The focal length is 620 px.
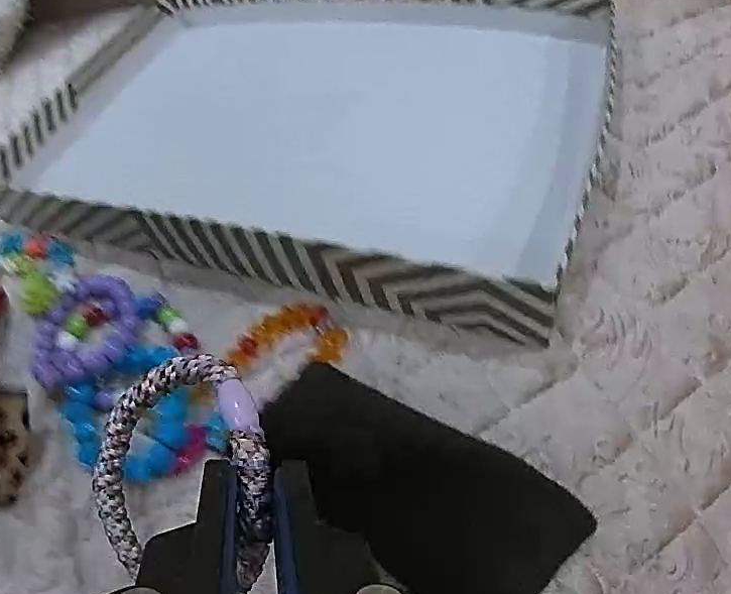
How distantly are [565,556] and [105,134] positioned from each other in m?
0.36

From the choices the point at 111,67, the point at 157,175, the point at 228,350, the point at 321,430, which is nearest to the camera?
the point at 321,430

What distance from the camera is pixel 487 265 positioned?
248 millimetres

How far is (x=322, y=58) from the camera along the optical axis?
1.220ft

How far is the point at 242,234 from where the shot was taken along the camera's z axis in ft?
0.78

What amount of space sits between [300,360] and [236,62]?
0.814 feet

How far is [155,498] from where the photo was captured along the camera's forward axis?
0.21m

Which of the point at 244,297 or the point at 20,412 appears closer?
the point at 20,412

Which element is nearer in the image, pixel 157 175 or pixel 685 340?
pixel 685 340

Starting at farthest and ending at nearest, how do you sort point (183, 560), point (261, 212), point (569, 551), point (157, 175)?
point (157, 175), point (261, 212), point (569, 551), point (183, 560)

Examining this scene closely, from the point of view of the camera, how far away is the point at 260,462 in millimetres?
118

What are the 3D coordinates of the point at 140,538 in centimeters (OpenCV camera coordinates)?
(-7.7, 8.6, 19.8)

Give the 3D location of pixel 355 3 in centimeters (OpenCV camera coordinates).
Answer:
(0.0, -19.5, 38.5)

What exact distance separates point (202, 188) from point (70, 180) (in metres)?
0.10

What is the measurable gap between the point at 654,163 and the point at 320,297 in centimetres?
17.1

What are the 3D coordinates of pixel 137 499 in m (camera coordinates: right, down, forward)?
(-0.081, 0.074, 0.207)

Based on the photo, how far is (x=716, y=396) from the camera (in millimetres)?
196

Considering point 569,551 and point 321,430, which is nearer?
point 569,551

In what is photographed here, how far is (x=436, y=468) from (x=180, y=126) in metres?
0.28

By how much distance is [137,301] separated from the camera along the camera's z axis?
0.26 m

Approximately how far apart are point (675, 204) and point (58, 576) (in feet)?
0.97

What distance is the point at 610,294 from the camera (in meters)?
0.23

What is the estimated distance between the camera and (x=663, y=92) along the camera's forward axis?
0.30 meters
